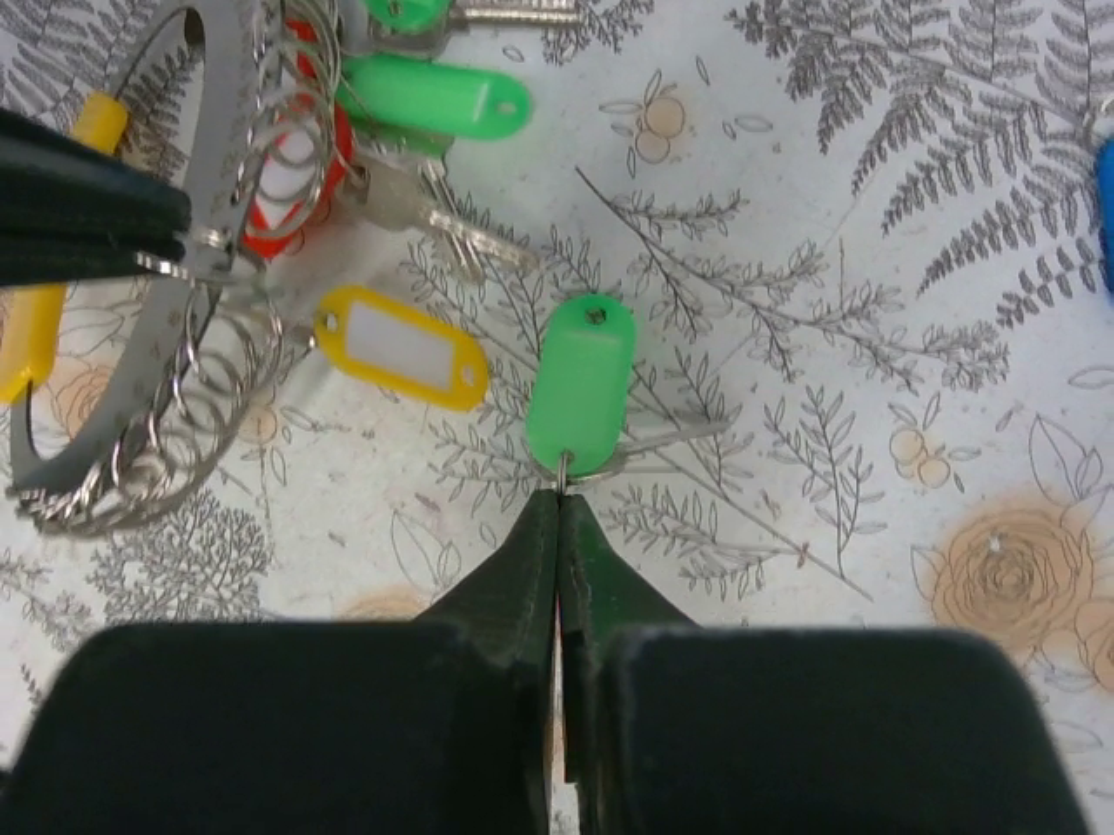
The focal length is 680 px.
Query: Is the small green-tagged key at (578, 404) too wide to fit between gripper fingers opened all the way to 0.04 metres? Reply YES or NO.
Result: NO
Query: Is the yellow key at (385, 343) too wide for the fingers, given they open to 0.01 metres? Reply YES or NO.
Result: YES
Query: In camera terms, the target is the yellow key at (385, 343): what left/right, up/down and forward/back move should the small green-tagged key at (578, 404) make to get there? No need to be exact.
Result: Left: 0.04 metres, up: 0.01 metres, back: 0.00 metres
